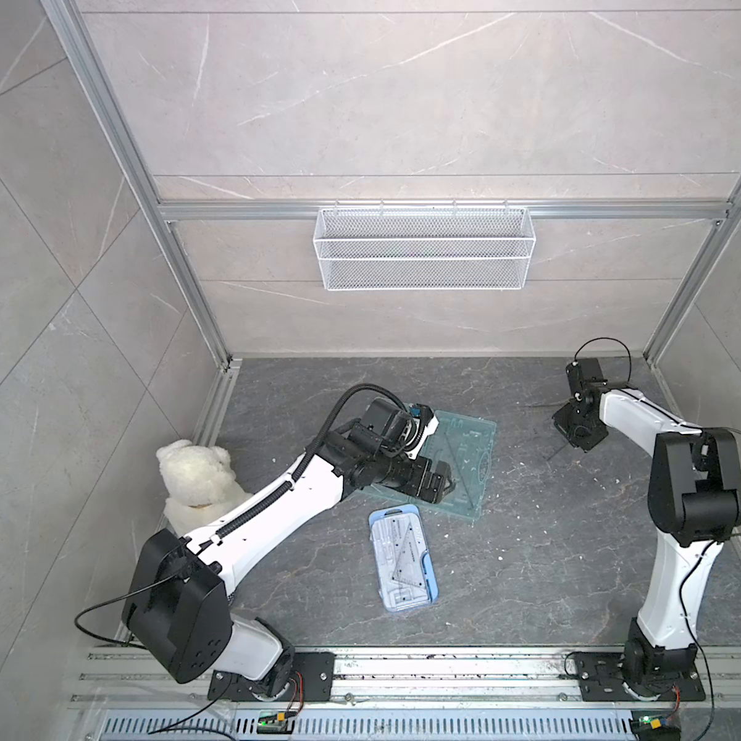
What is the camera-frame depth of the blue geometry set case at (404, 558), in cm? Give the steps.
Real span ≈ 20.0 cm
Edges: (397, 505), (411, 610)
Span in the image = √((411 - 397)² + (610 - 505)²) = 106 px
Focal length ≈ 450 px
Depth = focal length × real span / span in the image = 450 × 20.0 / 106 = 84.9 cm
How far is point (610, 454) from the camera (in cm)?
103.6
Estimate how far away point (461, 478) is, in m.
0.98
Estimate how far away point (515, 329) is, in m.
1.20
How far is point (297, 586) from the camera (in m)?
0.85
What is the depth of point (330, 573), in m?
0.87
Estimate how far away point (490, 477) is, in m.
0.99
